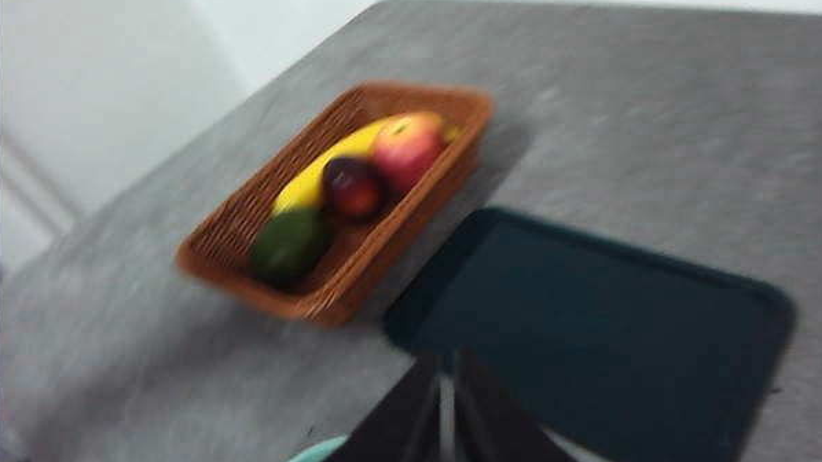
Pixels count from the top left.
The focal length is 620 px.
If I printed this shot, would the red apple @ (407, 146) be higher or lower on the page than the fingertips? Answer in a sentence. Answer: The red apple @ (407, 146) is higher in the shot.
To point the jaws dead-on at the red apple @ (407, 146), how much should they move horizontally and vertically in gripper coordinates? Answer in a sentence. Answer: Aligning the claw with the red apple @ (407, 146) in the gripper's frame takes 1.3in to the left and 2.6in down.
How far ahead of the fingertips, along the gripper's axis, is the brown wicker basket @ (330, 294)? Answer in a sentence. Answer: Projected onto the approach axis, the distance from the fingertips to the brown wicker basket @ (330, 294) comes to 12.1in.
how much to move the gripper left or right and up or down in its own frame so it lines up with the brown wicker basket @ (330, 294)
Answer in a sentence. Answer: To center the brown wicker basket @ (330, 294) on the tool axis, the gripper moves 3.3in to the left and 5.8in down.
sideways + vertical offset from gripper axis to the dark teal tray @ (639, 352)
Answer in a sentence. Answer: The in-plane displacement from the gripper axis to the dark teal tray @ (639, 352) amounts to 5.2in to the right and 6.4in down.
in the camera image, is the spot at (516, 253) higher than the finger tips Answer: Yes.
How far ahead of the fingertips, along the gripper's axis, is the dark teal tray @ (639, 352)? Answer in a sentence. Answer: Projected onto the approach axis, the distance from the fingertips to the dark teal tray @ (639, 352) comes to 10.0in.
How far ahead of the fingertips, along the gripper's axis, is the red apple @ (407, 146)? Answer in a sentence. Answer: Projected onto the approach axis, the distance from the fingertips to the red apple @ (407, 146) comes to 17.2in.
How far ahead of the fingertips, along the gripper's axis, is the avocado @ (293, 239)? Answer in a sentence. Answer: Projected onto the approach axis, the distance from the fingertips to the avocado @ (293, 239) comes to 15.7in.
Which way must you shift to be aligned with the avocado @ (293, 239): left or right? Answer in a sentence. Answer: The avocado @ (293, 239) is positioned to the gripper's left.
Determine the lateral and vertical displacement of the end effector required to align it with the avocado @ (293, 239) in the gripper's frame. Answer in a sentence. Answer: The sideways and vertical offset from the gripper's axis to the avocado @ (293, 239) is 5.2in to the left and 5.6in down.
